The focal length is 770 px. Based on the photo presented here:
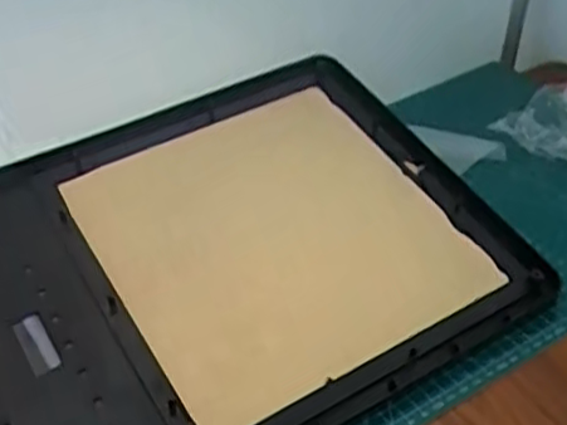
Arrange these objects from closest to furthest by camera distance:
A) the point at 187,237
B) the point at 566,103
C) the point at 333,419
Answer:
the point at 333,419
the point at 187,237
the point at 566,103

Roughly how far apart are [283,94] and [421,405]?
288 mm

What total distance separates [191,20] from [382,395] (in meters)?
0.242

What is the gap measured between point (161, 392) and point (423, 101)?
1.476 feet

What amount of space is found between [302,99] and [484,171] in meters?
0.156

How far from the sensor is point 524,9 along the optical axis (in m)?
0.748

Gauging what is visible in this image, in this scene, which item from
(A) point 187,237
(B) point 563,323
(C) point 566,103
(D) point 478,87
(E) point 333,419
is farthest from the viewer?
(D) point 478,87

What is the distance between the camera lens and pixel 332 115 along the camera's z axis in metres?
0.588

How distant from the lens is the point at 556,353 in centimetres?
46.1

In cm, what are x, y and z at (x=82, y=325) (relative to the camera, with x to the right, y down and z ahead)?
(-12.1, 6.7, 45.7)

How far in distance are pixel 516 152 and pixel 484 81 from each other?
0.165 m

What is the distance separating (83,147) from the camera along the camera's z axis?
55.0 cm

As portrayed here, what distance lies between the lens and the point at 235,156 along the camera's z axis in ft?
1.921

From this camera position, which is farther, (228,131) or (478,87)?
(478,87)

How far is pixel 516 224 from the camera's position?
55.3 cm

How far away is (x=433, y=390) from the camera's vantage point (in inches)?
17.51

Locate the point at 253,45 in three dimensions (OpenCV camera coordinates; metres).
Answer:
(-0.023, -0.125, 0.575)

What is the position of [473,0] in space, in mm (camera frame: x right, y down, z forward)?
(204, -227, 828)

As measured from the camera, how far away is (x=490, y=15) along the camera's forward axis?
0.861m

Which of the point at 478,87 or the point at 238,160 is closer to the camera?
the point at 238,160

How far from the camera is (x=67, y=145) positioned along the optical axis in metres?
0.545

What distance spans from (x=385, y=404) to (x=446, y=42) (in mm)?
519

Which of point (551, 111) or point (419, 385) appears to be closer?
point (419, 385)
